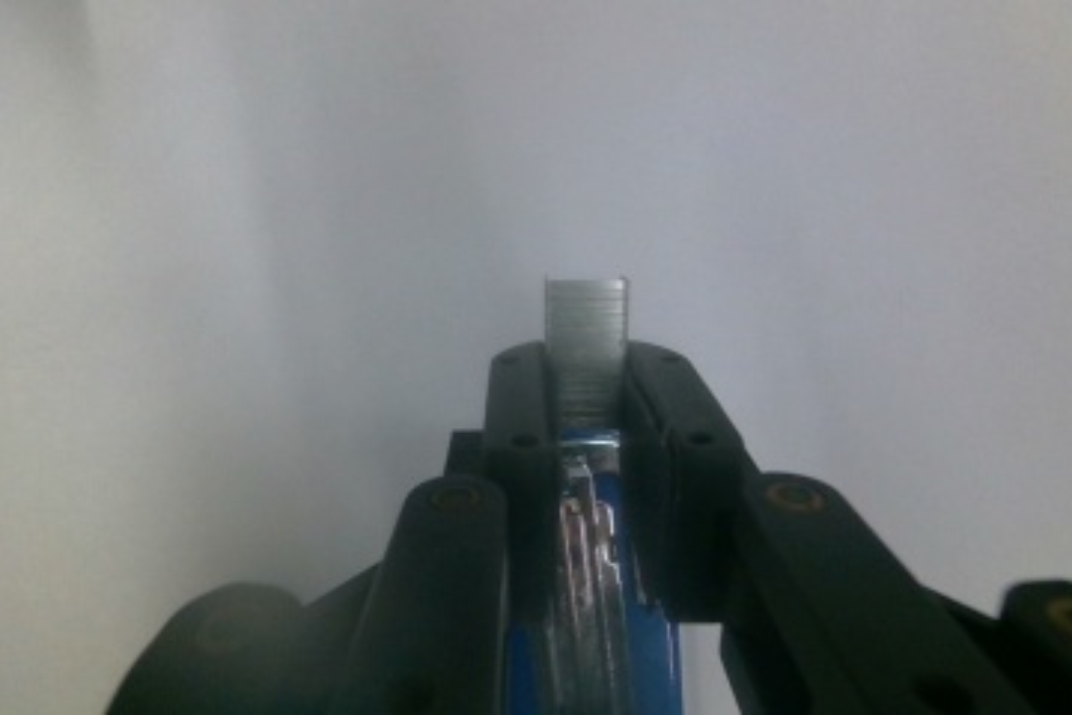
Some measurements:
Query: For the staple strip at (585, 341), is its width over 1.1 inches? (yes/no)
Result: no
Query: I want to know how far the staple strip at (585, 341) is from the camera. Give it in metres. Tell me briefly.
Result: The z-distance from the camera to the staple strip at (585, 341) is 0.101 metres.
